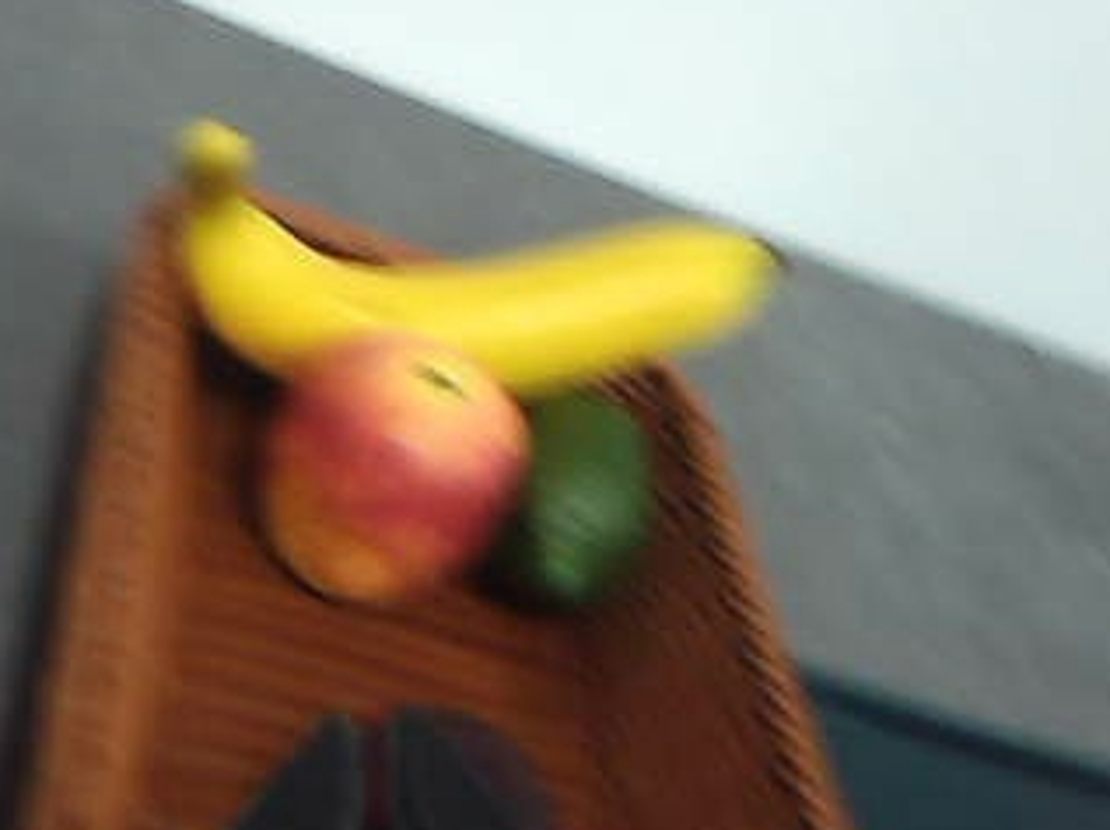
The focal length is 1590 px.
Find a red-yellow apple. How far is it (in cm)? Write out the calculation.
Location: (400, 446)
Endpoints: (325, 594), (449, 347)
Size in the image = √((449 - 325)² + (594 - 347)²) = 276 px
Physical size ≈ 7.6 cm
Distance = focal length · physical size / size in the image = 1590 · 7.6 / 276 = 43.8 cm
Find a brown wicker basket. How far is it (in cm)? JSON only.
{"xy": [656, 709], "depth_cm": 44.1}
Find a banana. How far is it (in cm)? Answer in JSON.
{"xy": [555, 316], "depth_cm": 48.1}
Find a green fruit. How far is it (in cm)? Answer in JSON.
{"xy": [579, 527], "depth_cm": 45.2}
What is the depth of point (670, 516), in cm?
48.6
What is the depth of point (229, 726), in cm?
39.4
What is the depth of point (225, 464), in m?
0.469
